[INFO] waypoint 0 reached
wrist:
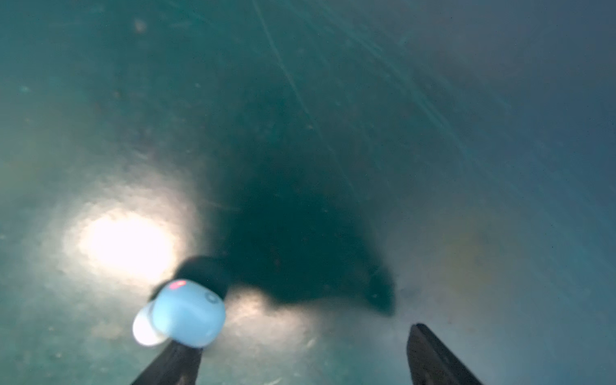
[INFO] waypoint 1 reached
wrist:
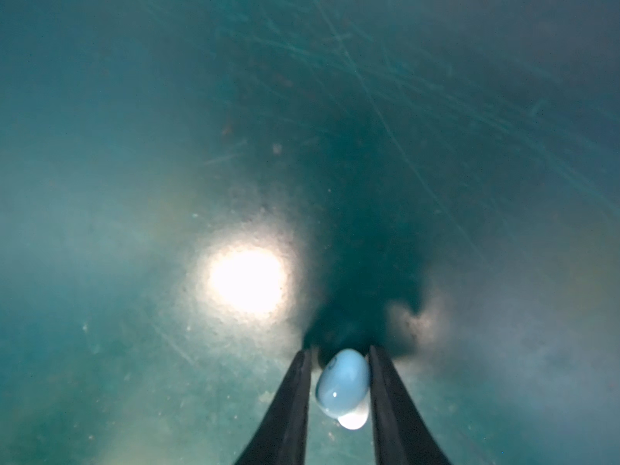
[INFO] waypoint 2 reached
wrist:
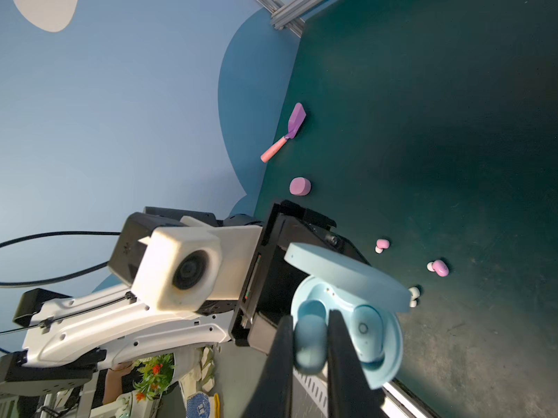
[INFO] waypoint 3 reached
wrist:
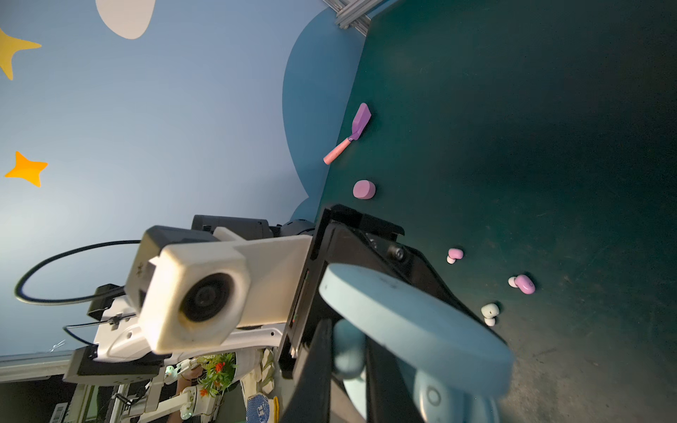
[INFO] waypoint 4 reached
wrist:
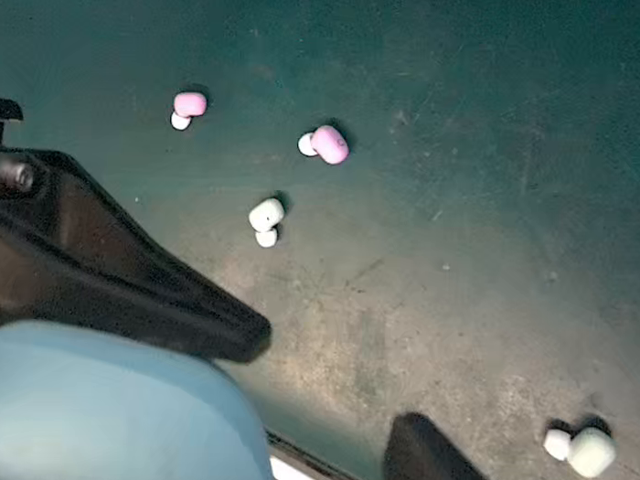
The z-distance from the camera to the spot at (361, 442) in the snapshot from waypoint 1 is eleven centimetres.
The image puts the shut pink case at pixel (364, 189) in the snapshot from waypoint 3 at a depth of fifty-six centimetres.
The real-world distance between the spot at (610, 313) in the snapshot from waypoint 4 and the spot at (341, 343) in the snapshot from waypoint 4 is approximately thirteen centimetres.
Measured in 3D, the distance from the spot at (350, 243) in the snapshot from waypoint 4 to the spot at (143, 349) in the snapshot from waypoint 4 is twenty-nine centimetres.
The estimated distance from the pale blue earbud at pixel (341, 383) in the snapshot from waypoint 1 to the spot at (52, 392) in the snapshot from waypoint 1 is thirteen centimetres.
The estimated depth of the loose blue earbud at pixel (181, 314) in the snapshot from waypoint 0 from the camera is eight centimetres.
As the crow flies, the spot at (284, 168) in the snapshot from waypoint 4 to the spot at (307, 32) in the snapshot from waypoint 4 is eight centimetres.
